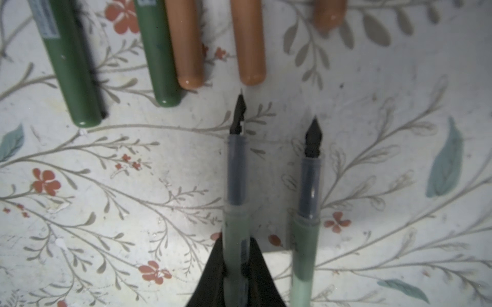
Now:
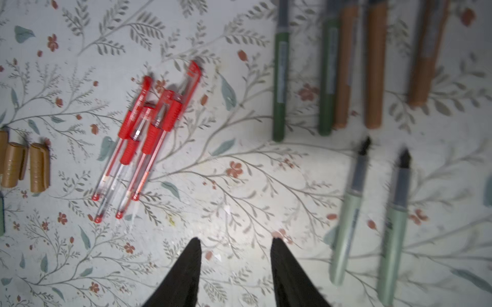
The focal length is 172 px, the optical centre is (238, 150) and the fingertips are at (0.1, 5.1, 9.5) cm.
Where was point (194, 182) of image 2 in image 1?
out of view
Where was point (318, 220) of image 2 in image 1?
[200, 243]
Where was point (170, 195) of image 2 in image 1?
out of view
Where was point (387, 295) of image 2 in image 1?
out of view
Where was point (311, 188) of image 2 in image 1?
[178, 199]
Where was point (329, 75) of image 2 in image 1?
out of view
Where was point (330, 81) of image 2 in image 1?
out of view
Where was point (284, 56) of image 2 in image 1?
out of view
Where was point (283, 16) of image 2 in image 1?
out of view
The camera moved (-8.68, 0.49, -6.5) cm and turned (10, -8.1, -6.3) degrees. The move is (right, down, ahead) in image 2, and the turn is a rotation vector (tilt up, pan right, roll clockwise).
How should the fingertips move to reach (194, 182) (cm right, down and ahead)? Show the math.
Match in image 1: out of view, so can't triangulate
Depth ≈ 17.7 cm
Right of the camera ≈ -4.5 cm
Down from the camera ≈ 3.0 cm
Offset = (right, down, depth) - fingertips = (-4.5, 3.0, 17.7) - (0.1, 5.1, 9.5) = (-4.6, -2.1, 8.2) cm
Would the fingertips close on that exact spot? no
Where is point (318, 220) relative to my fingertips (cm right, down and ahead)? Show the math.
Match in image 1: (200, 243)
Lens distortion: small
With the camera's turn undone = (200, 243) rotated by (-10, 8.1, 6.3) degrees = (209, 279)
Shift in x = 209 - 318 = -109 px
Pixels from centre = 209 - 238 = -29 px
Depth = (focal length * move right - pixels from centre * move ahead) / shift = (172 * (-8.68) - (-29) * (-6.5)) / (-109) = (-1492.96 - 188.5) / (-109) = -1681.46 / (-109) = 15.4 cm
Right of the camera ≈ 7.2 cm
Down from the camera ≈ 5.8 cm
Offset = (right, down, depth) - fingertips = (7.2, 5.8, 15.4) - (0.1, 5.1, 9.5) = (7.1, 0.7, 5.9) cm
Would the fingertips close on that exact spot? no
